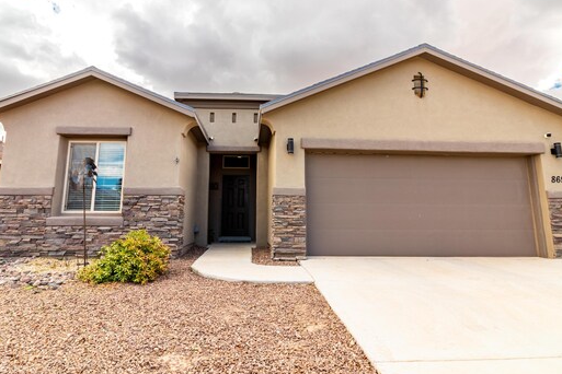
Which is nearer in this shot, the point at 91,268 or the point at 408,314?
the point at 408,314

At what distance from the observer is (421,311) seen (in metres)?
3.63

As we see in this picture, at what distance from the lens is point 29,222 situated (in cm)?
629

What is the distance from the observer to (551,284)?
16.4ft

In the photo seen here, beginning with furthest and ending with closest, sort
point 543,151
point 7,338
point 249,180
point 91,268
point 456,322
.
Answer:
point 249,180
point 543,151
point 91,268
point 456,322
point 7,338

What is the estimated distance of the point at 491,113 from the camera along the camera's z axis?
7.52 m

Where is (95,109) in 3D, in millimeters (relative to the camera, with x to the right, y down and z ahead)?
(-4733, -1973, 6668)

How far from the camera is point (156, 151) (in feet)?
22.0

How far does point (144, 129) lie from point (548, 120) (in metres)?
10.2

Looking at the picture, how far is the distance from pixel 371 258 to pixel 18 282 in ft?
22.7

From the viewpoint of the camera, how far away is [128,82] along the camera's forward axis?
6.55 meters

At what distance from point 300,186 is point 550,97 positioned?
647 centimetres

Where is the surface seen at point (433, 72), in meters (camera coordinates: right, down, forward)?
(3.88, -2.98, 7.45)

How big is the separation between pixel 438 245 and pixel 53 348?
7.55 m

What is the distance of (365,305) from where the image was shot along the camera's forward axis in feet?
12.4

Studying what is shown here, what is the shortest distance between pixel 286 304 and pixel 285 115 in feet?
14.8

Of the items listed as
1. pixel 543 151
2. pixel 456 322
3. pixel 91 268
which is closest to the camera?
pixel 456 322

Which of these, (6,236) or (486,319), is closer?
(486,319)

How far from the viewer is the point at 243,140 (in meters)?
9.71

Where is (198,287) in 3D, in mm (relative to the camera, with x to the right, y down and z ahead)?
(-1340, 1592, 4478)

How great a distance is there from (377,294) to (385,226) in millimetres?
3162

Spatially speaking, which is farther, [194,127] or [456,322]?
[194,127]

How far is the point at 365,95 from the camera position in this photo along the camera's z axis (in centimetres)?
718
